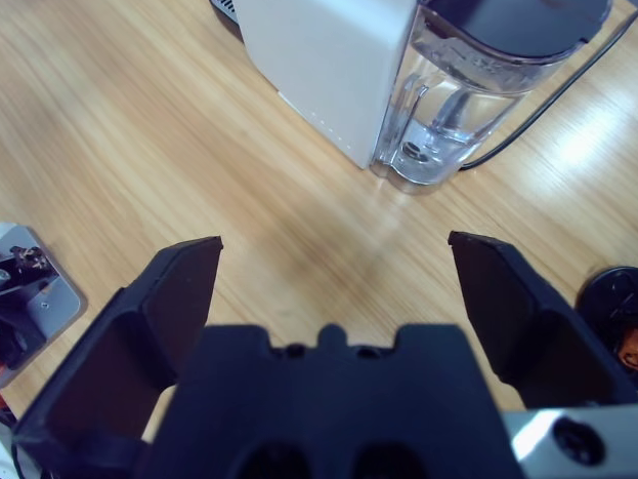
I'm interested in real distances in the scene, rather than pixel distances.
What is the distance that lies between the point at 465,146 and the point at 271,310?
8.03 inches

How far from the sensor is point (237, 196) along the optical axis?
0.301 metres

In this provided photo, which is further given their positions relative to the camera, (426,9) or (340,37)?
(340,37)

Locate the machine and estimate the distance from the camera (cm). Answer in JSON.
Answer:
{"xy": [323, 54], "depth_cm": 22.0}

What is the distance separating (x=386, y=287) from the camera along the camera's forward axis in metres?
0.276

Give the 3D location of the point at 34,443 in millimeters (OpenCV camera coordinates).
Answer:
(-46, 33, 47)

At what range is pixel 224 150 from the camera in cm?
31.3

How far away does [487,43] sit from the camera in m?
0.137

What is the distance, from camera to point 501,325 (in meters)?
0.084

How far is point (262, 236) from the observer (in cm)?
29.1

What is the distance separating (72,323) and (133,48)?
11.57 inches

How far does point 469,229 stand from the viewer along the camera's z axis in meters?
0.288

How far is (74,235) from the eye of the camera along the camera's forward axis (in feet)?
0.965

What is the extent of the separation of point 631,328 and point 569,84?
0.258 m

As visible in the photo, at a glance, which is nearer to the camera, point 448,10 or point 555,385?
point 555,385

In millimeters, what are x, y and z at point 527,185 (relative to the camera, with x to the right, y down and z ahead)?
(208, -54, 297)

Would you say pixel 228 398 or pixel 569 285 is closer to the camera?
pixel 228 398

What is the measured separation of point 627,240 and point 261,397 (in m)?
0.391
